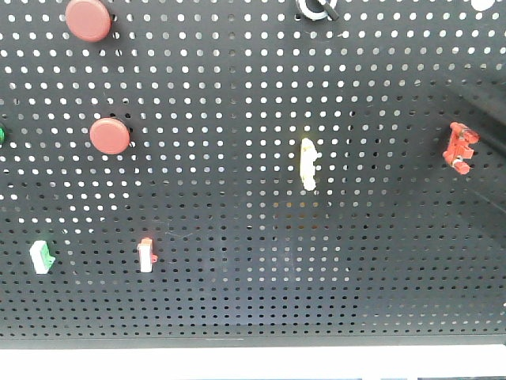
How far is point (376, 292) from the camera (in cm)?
52.2
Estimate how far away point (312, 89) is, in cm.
40.3
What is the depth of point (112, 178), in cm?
44.1
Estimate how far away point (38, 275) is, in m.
0.500
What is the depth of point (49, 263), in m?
0.478
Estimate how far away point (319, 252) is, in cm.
48.9
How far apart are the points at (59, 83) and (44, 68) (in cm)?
1.9
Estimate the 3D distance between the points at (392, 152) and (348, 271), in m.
0.165
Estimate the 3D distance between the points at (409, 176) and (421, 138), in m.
0.046
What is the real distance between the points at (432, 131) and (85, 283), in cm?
46.3
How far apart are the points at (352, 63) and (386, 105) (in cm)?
6.0
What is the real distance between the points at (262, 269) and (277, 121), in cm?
19.6
